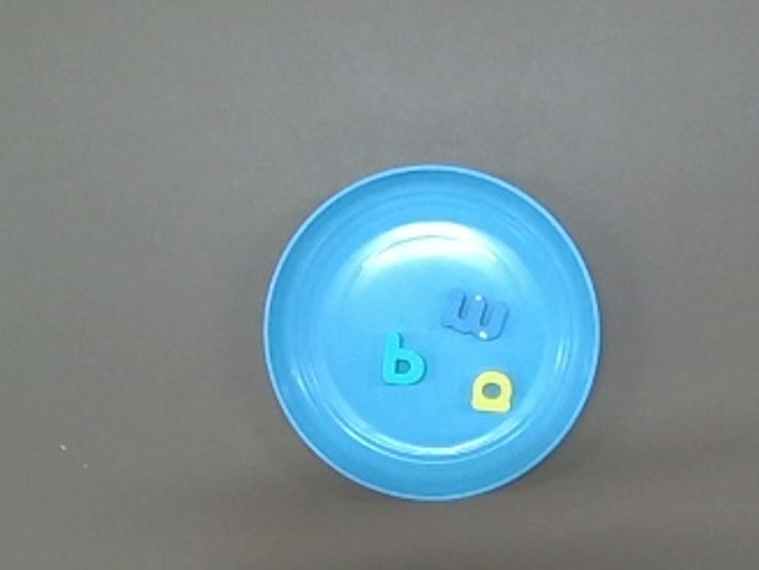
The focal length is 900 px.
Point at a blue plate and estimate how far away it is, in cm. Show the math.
Pixel: (377, 273)
Endpoints: (264, 334), (600, 334)
Span in the image = 600 - 264 = 336 px
True span ≈ 19.9 cm
Depth = focal length * true span / span in the image = 900 * 19.9 / 336 = 53.3 cm
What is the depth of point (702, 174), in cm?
53.8
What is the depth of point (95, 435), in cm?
56.0
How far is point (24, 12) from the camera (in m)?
0.529
